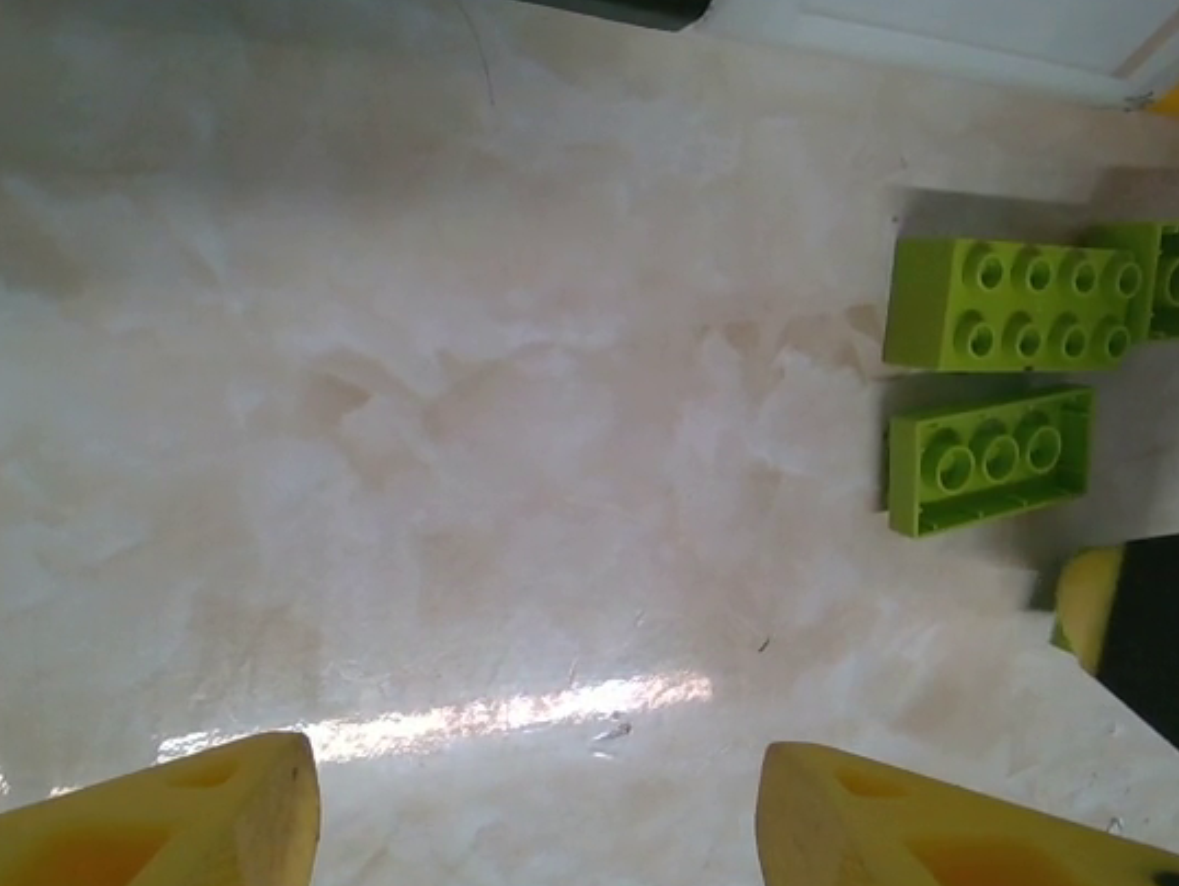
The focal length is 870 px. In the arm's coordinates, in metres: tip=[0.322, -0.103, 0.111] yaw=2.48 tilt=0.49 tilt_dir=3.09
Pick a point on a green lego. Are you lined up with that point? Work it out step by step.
Green lego: at (969, 463)
Going straight down, the gripper lands at: (354, 550)
Gap right in the image ≈ 0.159 m
Gap up in the image ≈ 0.011 m
Image right, in the arm's axes = (cos(yaw), sin(yaw)) = (cos(2.48), sin(2.48)) = (-0.789, 0.614)
Image up, in the arm's axes = (-sin(yaw), cos(yaw)) = (-0.614, -0.789)
Move = gap right * image right + gap up * image up = 0.159 * (-0.789, 0.614) + 0.011 * (-0.614, -0.789) = (-0.132, 0.089) m
Target = tip + move = (0.322, -0.103) + (-0.132, 0.089) = (0.190, -0.014) m
Length of the move = sqrt((-0.132)^2 + 0.089^2) = 0.159 m
Lined up (within 0.02 m)? 0.159 >= 0.02, so no
